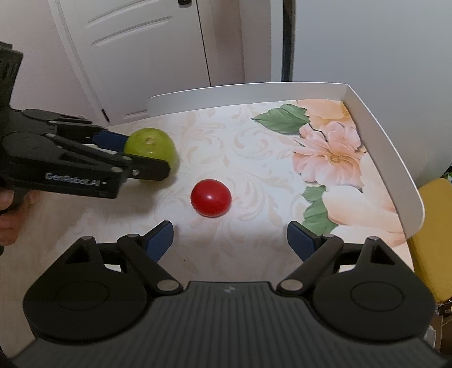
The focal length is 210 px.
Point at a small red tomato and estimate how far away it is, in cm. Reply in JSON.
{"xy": [211, 197], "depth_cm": 16.6}
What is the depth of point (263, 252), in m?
0.156
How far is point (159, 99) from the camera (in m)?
0.251
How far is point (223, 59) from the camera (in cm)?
101.6
